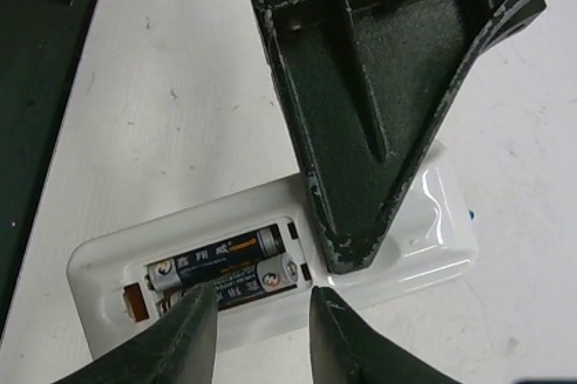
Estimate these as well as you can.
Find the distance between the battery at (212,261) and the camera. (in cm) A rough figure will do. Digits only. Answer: 17
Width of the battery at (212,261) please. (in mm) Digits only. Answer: 10
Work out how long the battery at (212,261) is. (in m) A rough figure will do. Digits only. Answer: 0.04
